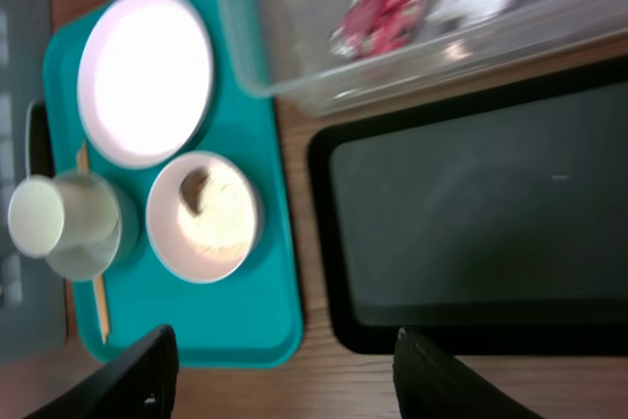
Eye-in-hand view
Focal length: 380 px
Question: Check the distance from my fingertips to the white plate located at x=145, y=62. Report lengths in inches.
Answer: ~15.9 inches

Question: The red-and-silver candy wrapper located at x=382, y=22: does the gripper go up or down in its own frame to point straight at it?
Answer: up

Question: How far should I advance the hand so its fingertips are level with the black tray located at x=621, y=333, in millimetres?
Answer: ~131 millimetres

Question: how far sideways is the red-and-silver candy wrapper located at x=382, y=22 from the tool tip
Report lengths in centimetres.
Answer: right by 7.6 centimetres

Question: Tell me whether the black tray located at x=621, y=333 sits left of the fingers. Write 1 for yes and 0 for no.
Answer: 0

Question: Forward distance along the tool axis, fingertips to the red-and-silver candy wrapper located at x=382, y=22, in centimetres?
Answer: ~26.1 centimetres

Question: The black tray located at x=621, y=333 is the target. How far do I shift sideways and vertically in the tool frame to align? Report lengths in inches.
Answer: right by 9.2 inches and down by 4.6 inches

